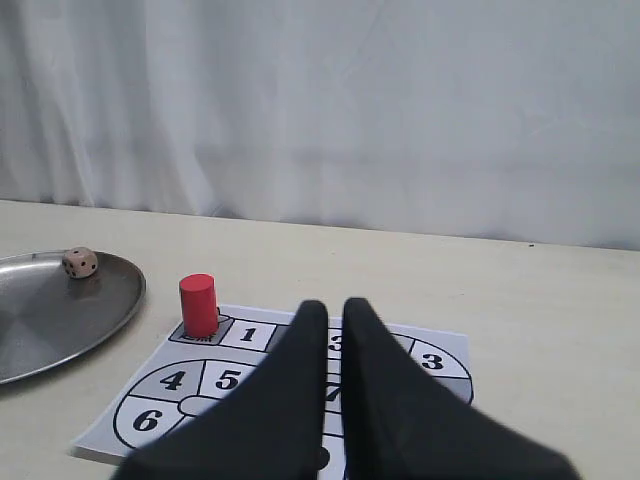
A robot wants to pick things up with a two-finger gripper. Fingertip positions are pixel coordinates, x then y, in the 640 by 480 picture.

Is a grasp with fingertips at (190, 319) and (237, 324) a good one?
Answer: No

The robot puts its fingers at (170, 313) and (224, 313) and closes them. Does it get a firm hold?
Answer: Yes

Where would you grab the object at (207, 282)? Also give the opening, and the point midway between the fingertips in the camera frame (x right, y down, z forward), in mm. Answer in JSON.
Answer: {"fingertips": [[170, 312], [227, 304]], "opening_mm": 55, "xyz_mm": [-120, 89, 497]}

